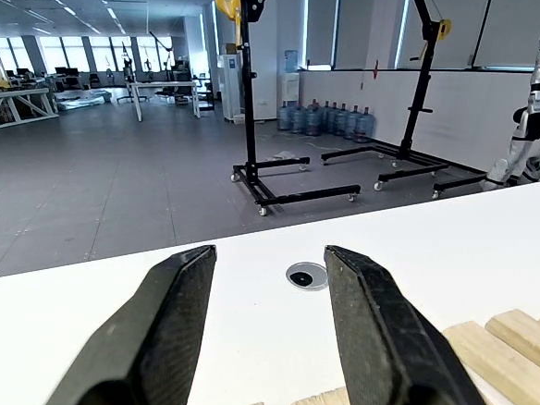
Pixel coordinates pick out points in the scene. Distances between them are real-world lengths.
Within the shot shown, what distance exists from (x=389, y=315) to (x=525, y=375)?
0.815ft

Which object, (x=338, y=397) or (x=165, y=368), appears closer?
(x=165, y=368)

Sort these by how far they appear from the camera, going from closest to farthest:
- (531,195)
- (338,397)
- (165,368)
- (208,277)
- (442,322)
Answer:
(165,368) < (208,277) < (338,397) < (442,322) < (531,195)

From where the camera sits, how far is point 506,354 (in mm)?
216

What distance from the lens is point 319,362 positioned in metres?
0.247

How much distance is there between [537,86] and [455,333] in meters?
1.749

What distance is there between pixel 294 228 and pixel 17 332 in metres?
0.367

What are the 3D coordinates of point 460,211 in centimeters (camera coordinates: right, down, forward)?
(35.7, 1.7, 51.7)

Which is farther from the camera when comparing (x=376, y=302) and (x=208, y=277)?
(x=208, y=277)

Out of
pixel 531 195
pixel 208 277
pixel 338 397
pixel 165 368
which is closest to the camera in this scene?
pixel 165 368

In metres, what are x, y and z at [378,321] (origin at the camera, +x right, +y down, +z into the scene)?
(0.024, 0.026, 0.058)

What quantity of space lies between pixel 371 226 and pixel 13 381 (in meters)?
0.478

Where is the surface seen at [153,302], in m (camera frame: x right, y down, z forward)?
(-0.027, 0.023, 0.064)

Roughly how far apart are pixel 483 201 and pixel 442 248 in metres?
0.233

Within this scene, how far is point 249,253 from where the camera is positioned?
0.406 metres

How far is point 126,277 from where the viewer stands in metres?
0.360

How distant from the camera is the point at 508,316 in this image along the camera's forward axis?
0.851 ft

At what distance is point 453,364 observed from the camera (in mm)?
49

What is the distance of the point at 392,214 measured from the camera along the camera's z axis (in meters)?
0.508

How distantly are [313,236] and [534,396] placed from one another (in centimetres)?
30.1

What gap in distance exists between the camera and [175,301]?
6.7cm

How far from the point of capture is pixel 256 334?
0.907ft

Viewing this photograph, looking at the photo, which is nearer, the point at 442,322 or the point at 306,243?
the point at 442,322
